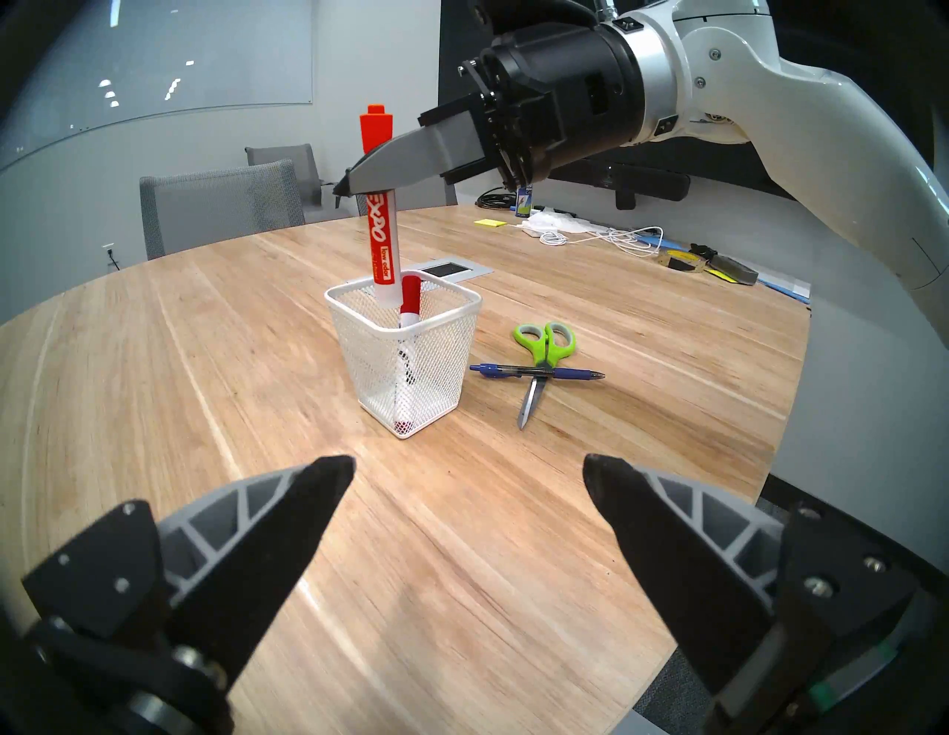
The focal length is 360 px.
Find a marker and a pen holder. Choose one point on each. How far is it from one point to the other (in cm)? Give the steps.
Marker: at (377, 121), depth ≈ 18.1 cm
Pen holder: at (406, 371), depth ≈ 25.4 cm
Offset in the image plane ≈ 13.7 cm
Depth offset = 25.4 - 18.1 = 7.3 cm
Total distance = √(offset in the image plane² + depth offset²) = √(13.7² + 7.3²) = 15.5 cm
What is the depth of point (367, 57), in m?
1.701
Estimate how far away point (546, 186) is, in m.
1.346
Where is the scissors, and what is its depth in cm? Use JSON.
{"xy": [548, 353], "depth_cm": 41.5}
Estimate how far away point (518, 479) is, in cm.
27.0
